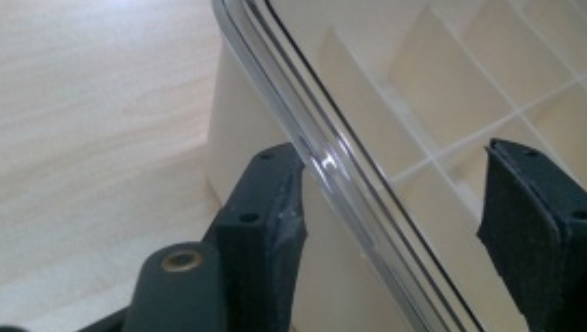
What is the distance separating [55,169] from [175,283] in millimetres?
124

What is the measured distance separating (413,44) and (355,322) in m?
0.138

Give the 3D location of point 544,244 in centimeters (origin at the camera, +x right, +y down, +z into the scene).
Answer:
(4.0, 1.3, 7.0)

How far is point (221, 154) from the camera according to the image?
6.45 inches

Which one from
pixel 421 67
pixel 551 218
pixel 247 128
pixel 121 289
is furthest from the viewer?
pixel 421 67

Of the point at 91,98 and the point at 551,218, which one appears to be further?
the point at 91,98

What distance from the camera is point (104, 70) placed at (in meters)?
0.197

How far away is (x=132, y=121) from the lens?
189mm

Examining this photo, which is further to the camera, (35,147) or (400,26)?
(400,26)

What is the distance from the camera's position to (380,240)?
83 mm

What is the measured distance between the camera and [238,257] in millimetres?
73

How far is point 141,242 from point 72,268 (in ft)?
0.070

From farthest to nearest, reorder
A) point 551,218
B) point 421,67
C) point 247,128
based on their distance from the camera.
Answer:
1. point 421,67
2. point 247,128
3. point 551,218

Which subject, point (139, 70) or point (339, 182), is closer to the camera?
point (339, 182)

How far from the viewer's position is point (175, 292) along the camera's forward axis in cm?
6.6

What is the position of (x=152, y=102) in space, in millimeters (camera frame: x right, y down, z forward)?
(-56, -26, 196)

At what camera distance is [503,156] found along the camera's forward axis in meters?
0.087

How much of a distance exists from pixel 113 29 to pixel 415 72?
5.22 inches

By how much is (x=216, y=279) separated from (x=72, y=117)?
139 mm

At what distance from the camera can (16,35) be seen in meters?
0.193

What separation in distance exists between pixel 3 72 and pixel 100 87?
0.032m

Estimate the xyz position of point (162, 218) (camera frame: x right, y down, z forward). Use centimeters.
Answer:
(-4.5, 1.9, 17.3)

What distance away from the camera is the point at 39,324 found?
14.7cm
